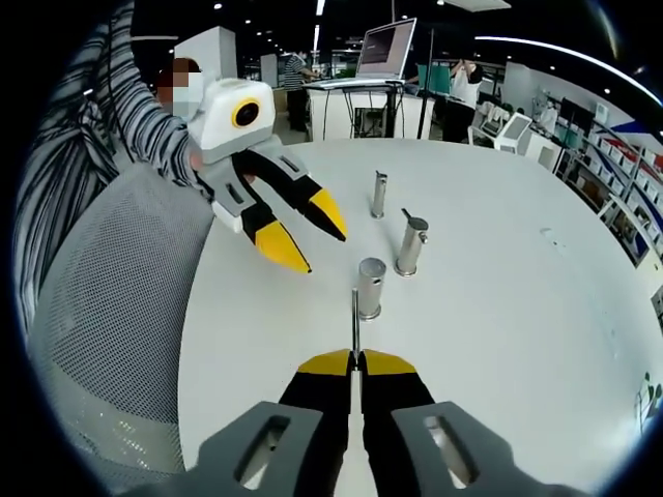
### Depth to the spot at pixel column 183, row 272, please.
Roughly 23.7 cm from the viewpoint.

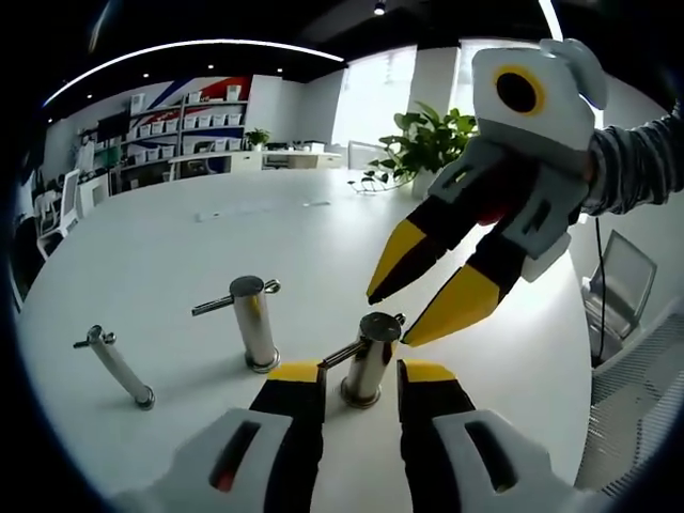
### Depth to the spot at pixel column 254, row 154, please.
Roughly 240.2 cm from the viewpoint.

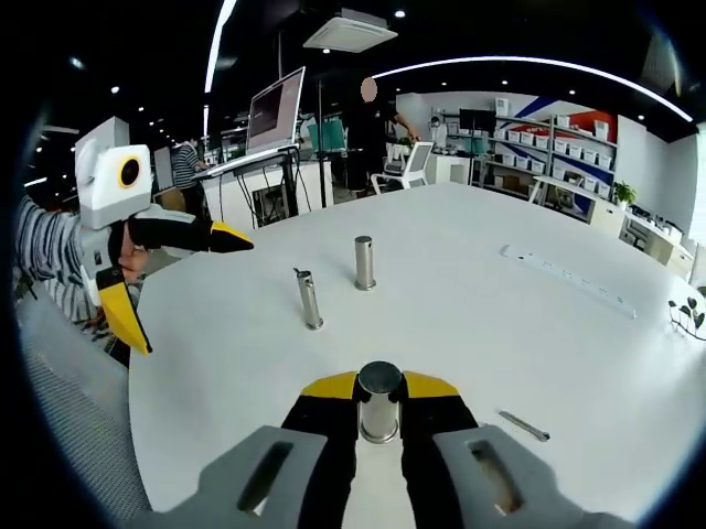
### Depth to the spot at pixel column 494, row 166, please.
Roughly 441.8 cm from the viewpoint.

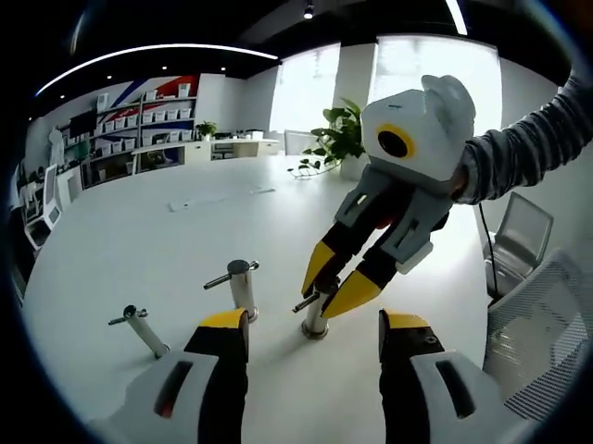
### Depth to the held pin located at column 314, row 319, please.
Roughly 15.6 cm from the viewpoint.

